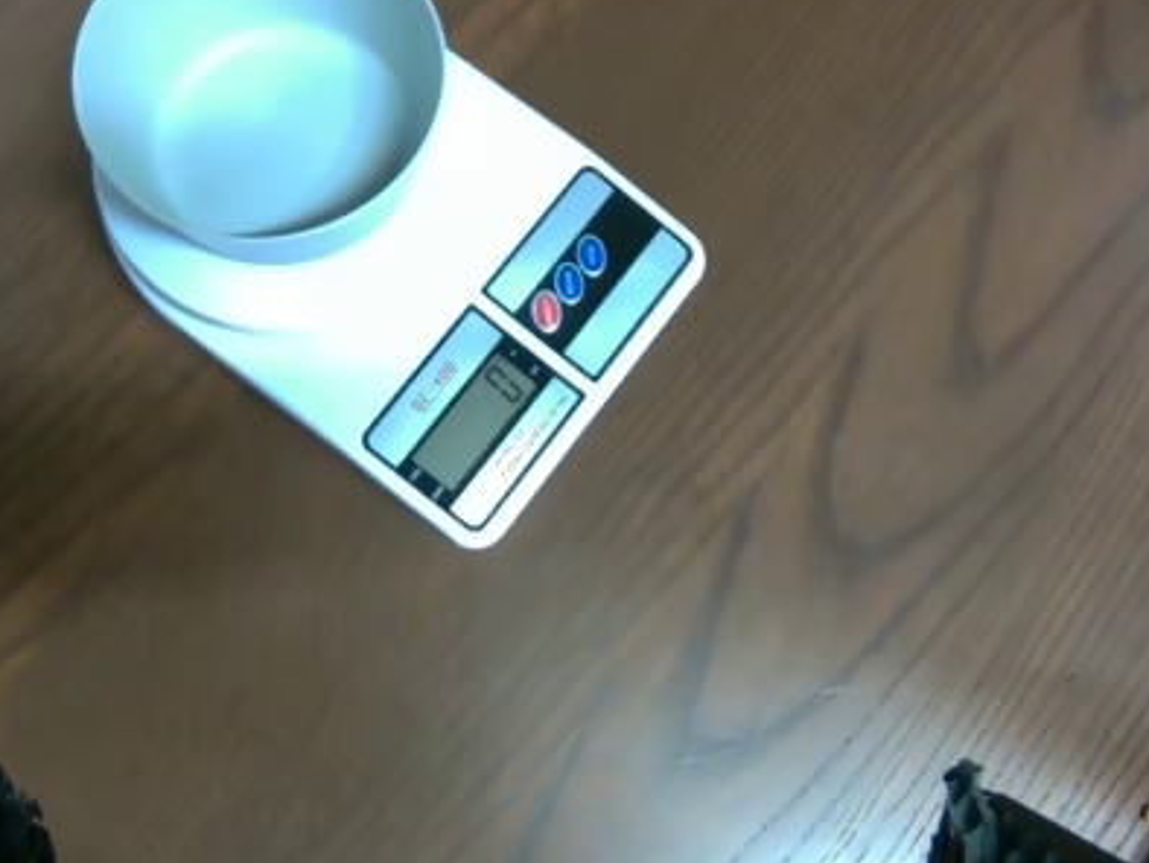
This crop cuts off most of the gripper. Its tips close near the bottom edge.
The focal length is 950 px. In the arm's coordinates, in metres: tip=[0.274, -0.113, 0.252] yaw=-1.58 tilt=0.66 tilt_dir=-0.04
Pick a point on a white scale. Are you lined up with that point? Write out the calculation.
White scale: at (444, 345)
Going straight down, the gripper lands at: (475, 742)
Offset right in the picture ~ -0.012 m
Offset up in the picture ~ 0.145 m
Picture right, in the arm's axes = (cos(yaw), sin(yaw)) = (cos(-1.58), sin(-1.58)) = (-0.009, -1.000)
Picture up, in the arm's axes = (-sin(yaw), cos(yaw)) = (1.000, -0.009)
Move = offset right * picture right + offset up * picture up = -0.012 * (-0.009, -1.000) + 0.145 * (1.000, -0.009) = (0.145, 0.011) m
Goal = tip + move = (0.274, -0.113) + (0.145, 0.011) = (0.419, -0.102) m
Distance to move = sqrt(0.145**2 + 0.011**2) = 0.145 m
Lined up (within 0.02 m)? 0.145 >= 0.02, so no
